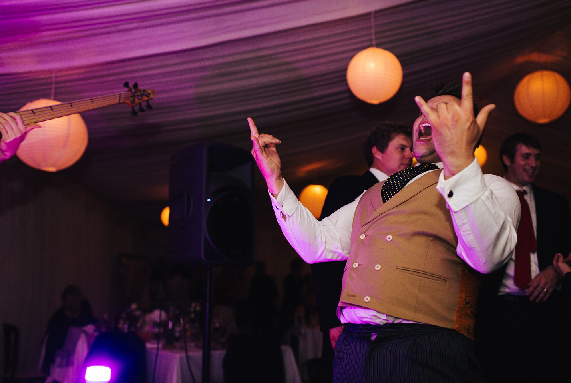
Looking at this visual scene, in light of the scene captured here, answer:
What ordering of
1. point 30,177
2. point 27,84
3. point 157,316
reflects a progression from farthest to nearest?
point 30,177, point 157,316, point 27,84

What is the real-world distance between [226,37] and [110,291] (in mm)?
5081

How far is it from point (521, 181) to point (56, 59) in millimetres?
2706

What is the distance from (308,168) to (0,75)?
3.59 meters

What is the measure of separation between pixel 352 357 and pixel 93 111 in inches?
119

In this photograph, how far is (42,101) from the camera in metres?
2.58

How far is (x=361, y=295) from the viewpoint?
1133mm

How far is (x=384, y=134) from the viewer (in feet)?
6.88

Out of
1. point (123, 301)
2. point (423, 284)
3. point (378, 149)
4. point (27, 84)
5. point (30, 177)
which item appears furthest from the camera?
point (123, 301)

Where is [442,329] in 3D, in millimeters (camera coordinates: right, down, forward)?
(374, 329, 1092)

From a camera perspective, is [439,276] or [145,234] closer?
[439,276]

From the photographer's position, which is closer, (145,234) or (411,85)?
(411,85)

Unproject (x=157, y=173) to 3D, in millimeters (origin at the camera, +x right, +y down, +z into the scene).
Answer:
(-1440, -208, 5152)

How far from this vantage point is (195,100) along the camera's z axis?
3538 millimetres

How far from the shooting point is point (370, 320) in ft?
3.70

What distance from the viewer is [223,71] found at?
324cm

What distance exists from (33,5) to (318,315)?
6.72ft

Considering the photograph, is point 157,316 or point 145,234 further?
point 145,234

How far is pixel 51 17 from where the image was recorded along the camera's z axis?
7.92 ft

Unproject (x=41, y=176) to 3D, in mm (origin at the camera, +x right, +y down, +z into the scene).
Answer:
(-2819, -176, 5277)

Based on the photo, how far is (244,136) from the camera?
4.29 metres

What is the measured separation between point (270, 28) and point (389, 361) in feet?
7.45

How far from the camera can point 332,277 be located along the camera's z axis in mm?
1813
